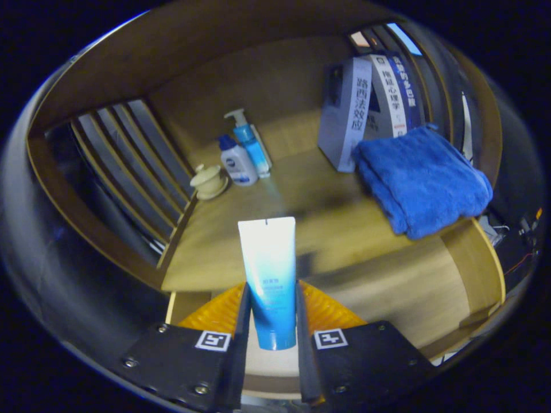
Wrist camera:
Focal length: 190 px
the spot at x=273, y=125 or the spot at x=279, y=260 nearer camera = the spot at x=279, y=260
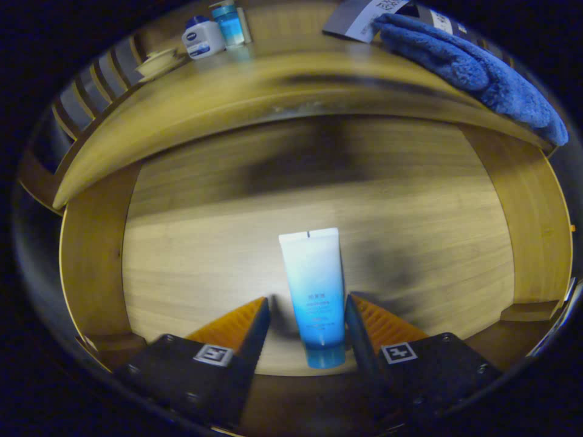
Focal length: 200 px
the spot at x=246, y=216 or the spot at x=192, y=96 nearer camera = the spot at x=192, y=96
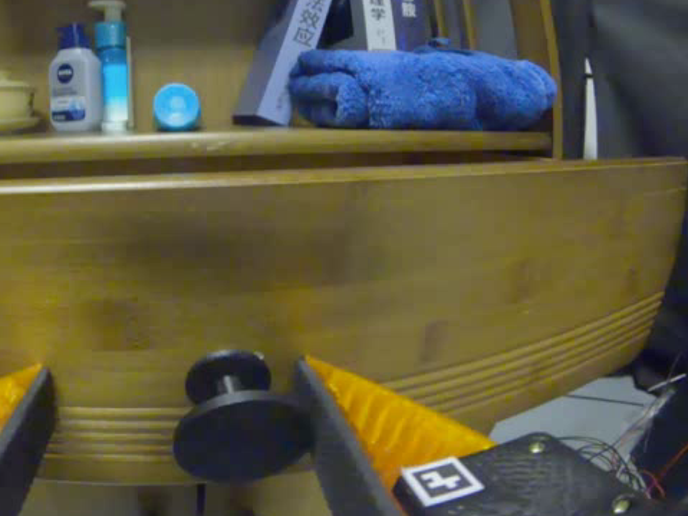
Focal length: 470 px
the spot at x=129, y=436 or the round blue cap located at x=175, y=107 nearer camera = the spot at x=129, y=436
